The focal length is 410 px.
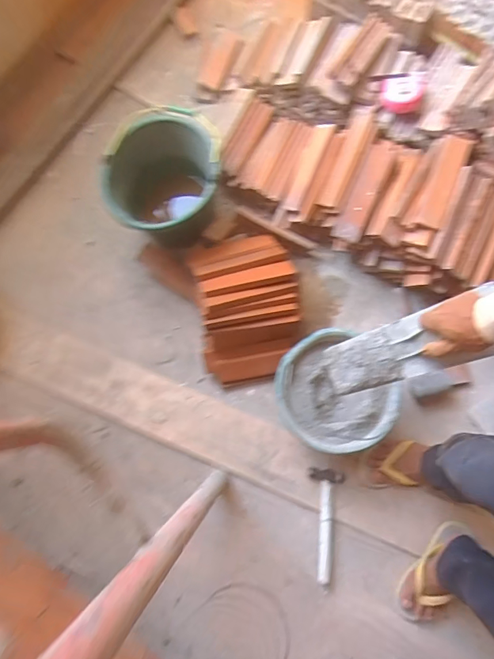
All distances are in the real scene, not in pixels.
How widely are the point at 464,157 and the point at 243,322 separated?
2.105 feet

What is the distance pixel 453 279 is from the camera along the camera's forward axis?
998mm

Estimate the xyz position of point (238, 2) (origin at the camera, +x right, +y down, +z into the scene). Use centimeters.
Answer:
(-2.9, -105.9, 133.5)

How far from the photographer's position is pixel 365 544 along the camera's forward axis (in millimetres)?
1000

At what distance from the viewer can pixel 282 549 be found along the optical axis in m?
1.006

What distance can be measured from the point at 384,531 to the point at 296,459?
0.271 metres

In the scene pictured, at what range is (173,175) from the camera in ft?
3.727

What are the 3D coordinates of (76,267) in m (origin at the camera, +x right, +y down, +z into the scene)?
(-0.481, -0.175, 1.163)

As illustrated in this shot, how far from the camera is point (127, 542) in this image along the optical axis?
1016 mm

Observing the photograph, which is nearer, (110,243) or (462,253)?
(462,253)

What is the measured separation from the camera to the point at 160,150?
107.6 centimetres

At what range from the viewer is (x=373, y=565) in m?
0.990

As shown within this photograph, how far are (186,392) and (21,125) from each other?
0.884m

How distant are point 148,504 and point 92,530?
5.63 inches

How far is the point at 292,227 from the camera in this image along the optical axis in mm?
1109

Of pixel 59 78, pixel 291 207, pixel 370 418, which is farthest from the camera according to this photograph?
pixel 59 78

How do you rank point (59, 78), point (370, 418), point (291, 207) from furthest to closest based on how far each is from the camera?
point (59, 78) > point (291, 207) > point (370, 418)

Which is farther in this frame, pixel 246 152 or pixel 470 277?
pixel 246 152

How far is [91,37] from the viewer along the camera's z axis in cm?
122.7

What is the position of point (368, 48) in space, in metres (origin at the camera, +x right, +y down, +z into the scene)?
(0.300, -0.696, 1.021)

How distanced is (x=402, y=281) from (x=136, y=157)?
29.83 inches

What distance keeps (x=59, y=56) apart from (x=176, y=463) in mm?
1217

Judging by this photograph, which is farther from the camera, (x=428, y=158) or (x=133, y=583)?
(x=428, y=158)
